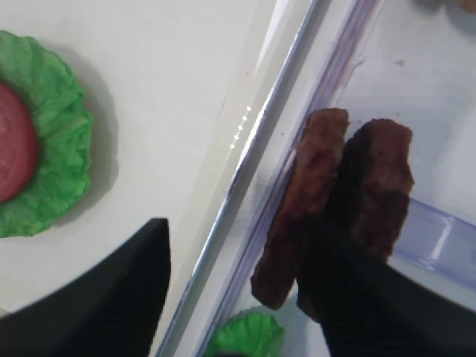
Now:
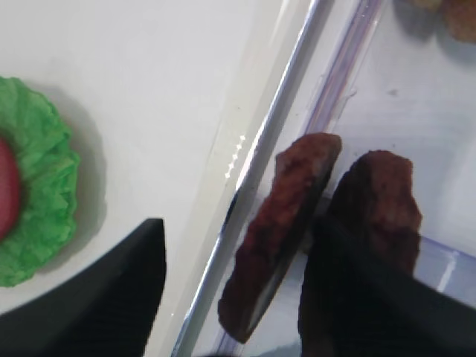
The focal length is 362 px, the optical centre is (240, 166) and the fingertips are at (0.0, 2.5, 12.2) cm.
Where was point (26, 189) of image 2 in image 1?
[42, 145]
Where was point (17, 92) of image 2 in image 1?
[32, 51]
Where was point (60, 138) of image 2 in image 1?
[75, 97]
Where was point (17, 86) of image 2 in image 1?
[32, 45]
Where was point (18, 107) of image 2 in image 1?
[33, 66]
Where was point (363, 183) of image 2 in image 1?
[363, 149]
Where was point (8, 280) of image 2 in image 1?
[26, 230]
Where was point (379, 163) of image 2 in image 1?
[380, 131]
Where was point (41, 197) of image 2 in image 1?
[57, 153]
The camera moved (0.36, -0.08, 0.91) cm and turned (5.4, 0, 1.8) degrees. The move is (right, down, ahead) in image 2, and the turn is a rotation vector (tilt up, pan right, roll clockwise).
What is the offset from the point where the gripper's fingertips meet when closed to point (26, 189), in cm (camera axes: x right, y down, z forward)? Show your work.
Same point in image 1: (42, 145)
Lens distortion: small
Without the rotation = (42, 145) rotated by (-5.4, 0, -1.8) degrees = (42, 185)
Shift in x = 42 − 26 = 16 px
Pixels from centre = 42 − 240 = -198 px
Depth = (focal length × move right − pixels from centre × move ahead) / shift = (362 × 0.36 − (-198) × 0.91) / 16 = (130.32 − (-180.18)) / 16 = 310.5 / 16 = 19.4 cm
Right of the camera ≈ -11.3 cm
Down from the camera ≈ 1.2 cm
From the fingertips = (right, down, depth) − fingertips = (-11.3, 1.2, 19.4) − (0.0, 2.5, 12.2) = (-11.3, -1.3, 7.2) cm
Between the fingers? no
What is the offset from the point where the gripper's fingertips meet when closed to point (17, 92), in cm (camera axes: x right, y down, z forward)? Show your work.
Same point in image 1: (32, 51)
Lens distortion: small
Without the rotation = (32, 51) rotated by (-5.4, 0, -1.8) degrees = (34, 94)
Shift in x = 34 − 17 = 17 px
Pixels from centre = 34 − 240 = -206 px
Depth = (focal length × move right − pixels from centre × move ahead) / shift = (362 × 0.36 − (-206) × 0.91) / 17 = (130.32 − (-187.46)) / 17 = 317.78 / 17 = 18.7 cm
Right of the camera ≈ -11.4 cm
Down from the camera ≈ -3.8 cm
From the fingertips = (right, down, depth) − fingertips = (-11.4, -3.8, 18.7) − (0.0, 2.5, 12.2) = (-11.4, -6.3, 6.5) cm
Between the fingers? no
